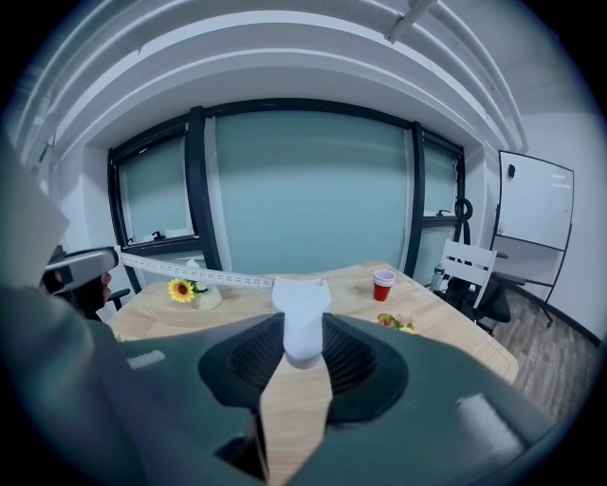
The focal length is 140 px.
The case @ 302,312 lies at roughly 11.1 cm from the camera.
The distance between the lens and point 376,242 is 112.7 cm.
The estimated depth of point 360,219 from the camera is 104.6 cm.
